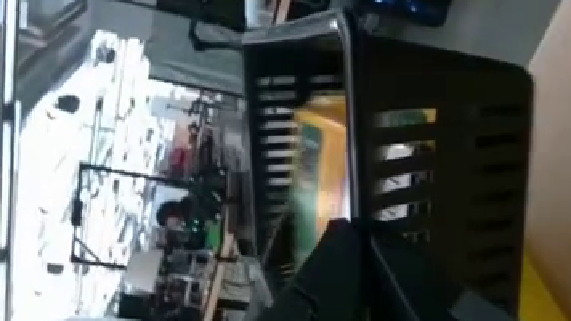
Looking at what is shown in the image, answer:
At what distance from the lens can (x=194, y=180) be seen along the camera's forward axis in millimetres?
3595

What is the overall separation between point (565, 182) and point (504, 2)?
6.989ft

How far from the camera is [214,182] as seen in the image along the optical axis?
360.4 centimetres

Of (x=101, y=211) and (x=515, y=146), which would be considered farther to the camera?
(x=101, y=211)

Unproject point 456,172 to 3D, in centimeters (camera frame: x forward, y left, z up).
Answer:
(12.4, -4.1, -0.3)

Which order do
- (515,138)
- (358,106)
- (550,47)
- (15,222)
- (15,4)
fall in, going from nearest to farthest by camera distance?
1. (358,106)
2. (515,138)
3. (550,47)
4. (15,4)
5. (15,222)

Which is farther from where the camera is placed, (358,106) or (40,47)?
(40,47)

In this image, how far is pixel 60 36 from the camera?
334.6cm

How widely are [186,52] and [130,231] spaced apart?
132.5 cm

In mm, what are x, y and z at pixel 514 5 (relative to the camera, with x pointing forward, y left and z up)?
(2019, -915, 619)

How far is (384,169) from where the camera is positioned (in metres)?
0.113

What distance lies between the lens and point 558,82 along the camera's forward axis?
0.810ft

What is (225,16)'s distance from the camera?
3082 millimetres

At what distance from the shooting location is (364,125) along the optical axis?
0.108 metres

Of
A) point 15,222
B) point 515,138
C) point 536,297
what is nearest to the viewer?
point 515,138

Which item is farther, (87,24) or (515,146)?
(87,24)

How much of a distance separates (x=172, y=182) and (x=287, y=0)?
1580 mm

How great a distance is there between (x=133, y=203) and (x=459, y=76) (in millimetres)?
3706

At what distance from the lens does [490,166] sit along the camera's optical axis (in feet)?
0.418

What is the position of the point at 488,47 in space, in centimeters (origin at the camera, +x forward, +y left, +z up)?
(216.5, -86.7, 48.3)

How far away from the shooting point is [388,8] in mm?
2541

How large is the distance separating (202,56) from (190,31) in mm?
171

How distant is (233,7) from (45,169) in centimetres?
168.0
